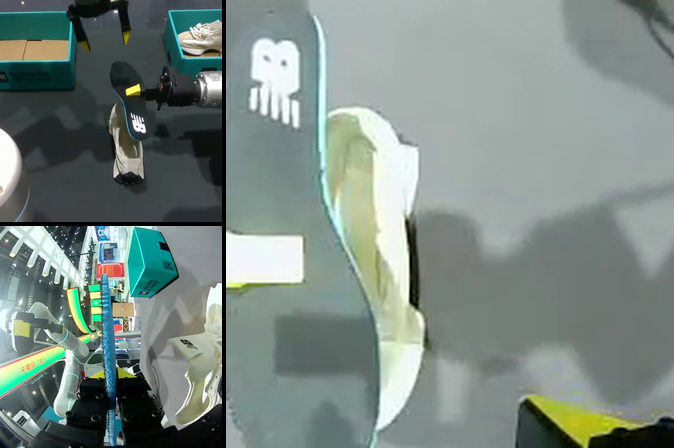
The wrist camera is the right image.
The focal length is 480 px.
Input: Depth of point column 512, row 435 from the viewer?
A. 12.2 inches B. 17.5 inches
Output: B
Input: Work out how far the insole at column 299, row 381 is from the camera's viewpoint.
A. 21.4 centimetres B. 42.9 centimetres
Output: A
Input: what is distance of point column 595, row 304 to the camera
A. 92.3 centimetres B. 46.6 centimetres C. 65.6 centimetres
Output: B
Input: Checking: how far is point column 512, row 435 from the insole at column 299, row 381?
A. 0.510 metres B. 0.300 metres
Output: B
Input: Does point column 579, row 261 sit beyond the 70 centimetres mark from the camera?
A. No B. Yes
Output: A
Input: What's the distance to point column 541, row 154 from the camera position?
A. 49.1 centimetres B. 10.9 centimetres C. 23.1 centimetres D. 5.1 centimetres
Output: A
